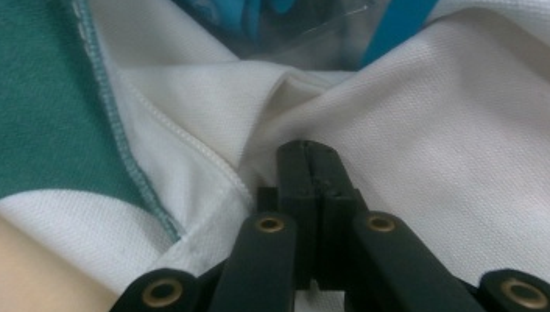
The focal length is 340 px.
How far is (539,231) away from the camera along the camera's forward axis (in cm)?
10.8

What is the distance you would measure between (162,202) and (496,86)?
0.114 metres

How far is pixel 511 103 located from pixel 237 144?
0.285 ft

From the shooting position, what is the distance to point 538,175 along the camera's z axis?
0.351ft

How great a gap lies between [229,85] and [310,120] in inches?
1.25

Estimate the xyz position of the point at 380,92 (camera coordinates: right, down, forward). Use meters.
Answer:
(0.034, -0.020, 0.109)

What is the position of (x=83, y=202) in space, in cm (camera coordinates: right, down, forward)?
(-6.5, 1.6, 11.5)

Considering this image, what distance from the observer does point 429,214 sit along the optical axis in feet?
0.386

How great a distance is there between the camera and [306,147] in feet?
0.393

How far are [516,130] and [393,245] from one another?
7.0cm

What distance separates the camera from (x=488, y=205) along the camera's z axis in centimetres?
11.2

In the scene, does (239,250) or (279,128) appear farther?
(279,128)

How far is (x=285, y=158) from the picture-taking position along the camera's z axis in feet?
0.349

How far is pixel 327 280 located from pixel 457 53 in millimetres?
75

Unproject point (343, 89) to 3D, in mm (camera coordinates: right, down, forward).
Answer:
(23, -22, 113)

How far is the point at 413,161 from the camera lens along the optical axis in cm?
11.7

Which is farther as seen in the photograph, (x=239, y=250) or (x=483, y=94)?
(x=483, y=94)

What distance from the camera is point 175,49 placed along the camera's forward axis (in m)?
0.139

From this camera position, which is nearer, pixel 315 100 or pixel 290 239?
pixel 290 239

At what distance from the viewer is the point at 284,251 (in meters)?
0.064

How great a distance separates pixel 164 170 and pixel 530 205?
122 millimetres
